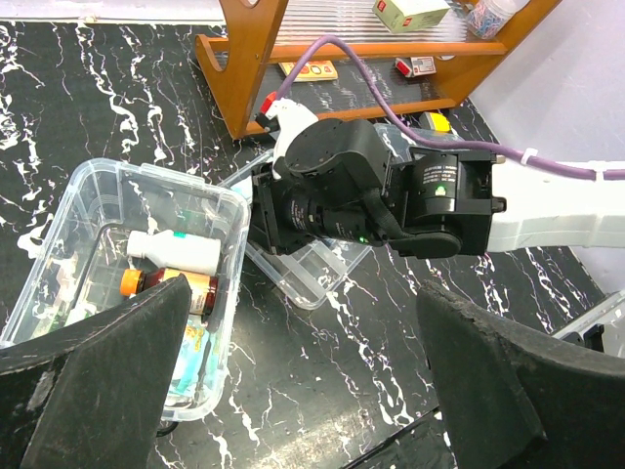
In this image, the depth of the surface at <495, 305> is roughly 610 millimetres.
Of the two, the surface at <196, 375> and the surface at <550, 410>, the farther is the surface at <196, 375>.
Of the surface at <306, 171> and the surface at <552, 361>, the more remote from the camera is the surface at <306, 171>.
